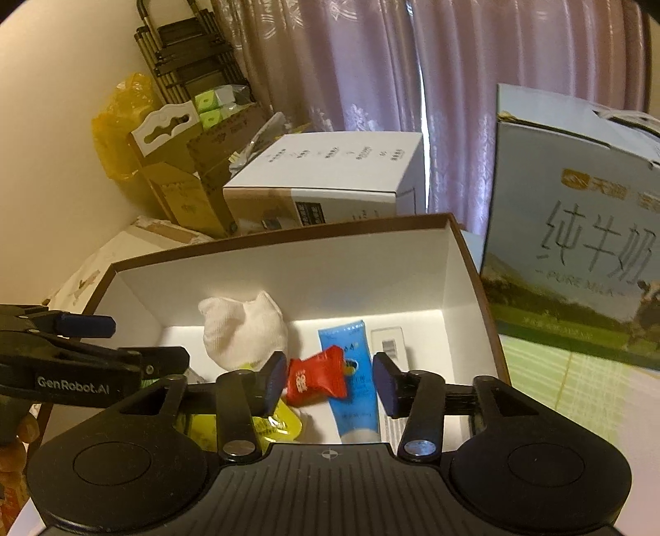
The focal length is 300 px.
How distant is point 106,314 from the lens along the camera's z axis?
0.261 metres

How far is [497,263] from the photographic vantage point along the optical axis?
208 mm

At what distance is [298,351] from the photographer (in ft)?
0.979

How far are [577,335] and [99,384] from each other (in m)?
0.341

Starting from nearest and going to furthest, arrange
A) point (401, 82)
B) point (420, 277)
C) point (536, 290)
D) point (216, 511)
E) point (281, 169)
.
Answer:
point (216, 511)
point (536, 290)
point (420, 277)
point (281, 169)
point (401, 82)

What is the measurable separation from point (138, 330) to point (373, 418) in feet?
0.911

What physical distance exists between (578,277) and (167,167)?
976 mm

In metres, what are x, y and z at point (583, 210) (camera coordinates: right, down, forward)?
(0.158, -0.047, 0.140)

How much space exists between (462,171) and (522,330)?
108.4cm

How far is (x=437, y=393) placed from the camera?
0.081 m

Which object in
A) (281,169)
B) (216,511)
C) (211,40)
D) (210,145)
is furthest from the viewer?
(211,40)

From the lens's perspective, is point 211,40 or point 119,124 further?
point 211,40

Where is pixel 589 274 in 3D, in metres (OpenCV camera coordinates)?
(0.190, -0.008, 0.166)

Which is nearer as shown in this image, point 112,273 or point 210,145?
point 112,273

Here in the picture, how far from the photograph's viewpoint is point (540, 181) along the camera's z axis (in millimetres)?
146

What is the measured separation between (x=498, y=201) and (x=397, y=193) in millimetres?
78

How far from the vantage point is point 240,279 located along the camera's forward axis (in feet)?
0.916

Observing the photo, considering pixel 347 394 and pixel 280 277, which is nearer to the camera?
pixel 347 394

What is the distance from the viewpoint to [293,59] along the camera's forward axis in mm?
1126

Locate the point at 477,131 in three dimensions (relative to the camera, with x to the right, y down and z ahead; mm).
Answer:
(553, -577, 955)

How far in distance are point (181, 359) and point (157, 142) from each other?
1.185m

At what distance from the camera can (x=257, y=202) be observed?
28.3 cm

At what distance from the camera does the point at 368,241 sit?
23.7 centimetres
